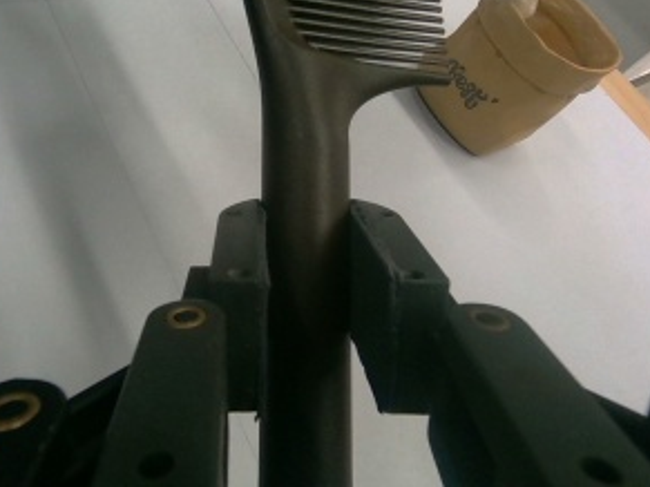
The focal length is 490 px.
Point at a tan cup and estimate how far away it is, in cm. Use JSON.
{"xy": [526, 63], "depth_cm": 24.9}
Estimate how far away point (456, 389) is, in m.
0.061
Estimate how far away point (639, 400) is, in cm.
24.9
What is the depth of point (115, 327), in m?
0.188
